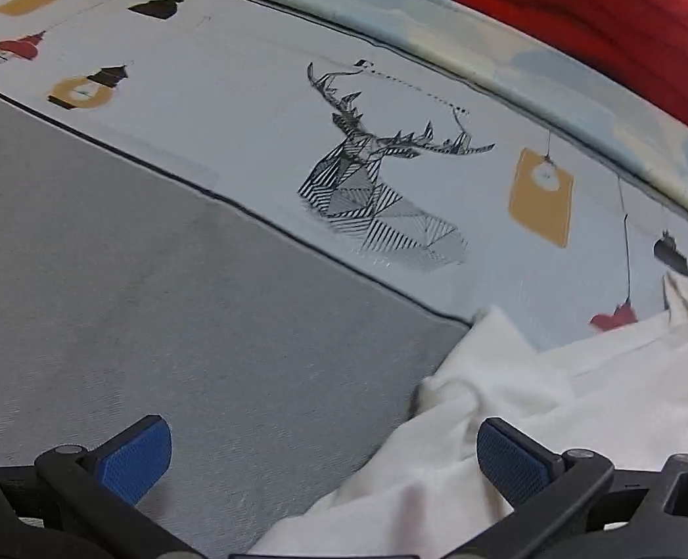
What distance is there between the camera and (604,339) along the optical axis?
12.86 inches

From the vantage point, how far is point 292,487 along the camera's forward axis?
0.706 ft

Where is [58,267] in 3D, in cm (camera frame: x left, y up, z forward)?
(16.5, 0.9, 25.3)

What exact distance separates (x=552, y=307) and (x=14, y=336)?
0.348 metres

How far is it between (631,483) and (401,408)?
0.178 metres

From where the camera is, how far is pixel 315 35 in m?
0.504

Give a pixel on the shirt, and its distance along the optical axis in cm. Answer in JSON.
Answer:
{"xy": [623, 391], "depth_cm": 28.6}

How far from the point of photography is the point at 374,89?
454mm

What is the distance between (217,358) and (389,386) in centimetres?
9.3

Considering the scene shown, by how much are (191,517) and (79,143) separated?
272 millimetres

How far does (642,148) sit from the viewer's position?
1.828 ft

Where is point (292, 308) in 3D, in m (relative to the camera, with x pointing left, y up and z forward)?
(0.029, -0.016, 0.278)

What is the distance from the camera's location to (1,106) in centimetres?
32.2

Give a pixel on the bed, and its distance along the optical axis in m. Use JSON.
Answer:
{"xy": [183, 319], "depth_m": 0.254}

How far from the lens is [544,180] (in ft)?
1.432

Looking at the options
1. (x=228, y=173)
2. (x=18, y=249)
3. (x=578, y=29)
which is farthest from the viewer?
(x=578, y=29)

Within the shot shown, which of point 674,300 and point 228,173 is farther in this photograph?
point 674,300

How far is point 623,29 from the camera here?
0.621 m

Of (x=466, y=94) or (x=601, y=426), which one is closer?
(x=601, y=426)
